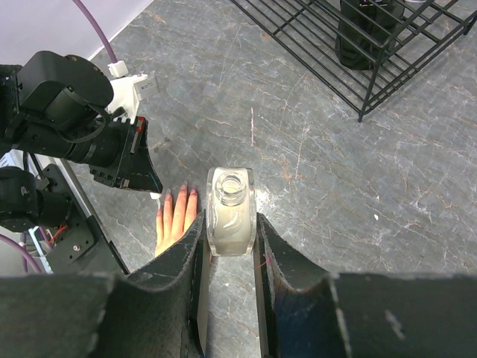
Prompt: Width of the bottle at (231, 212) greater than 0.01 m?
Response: Yes.

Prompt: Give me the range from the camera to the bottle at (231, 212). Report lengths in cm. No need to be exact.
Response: About 12 cm.

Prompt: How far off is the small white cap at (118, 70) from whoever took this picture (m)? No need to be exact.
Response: About 0.39 m.

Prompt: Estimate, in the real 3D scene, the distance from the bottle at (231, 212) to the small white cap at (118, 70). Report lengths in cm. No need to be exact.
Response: About 35 cm.

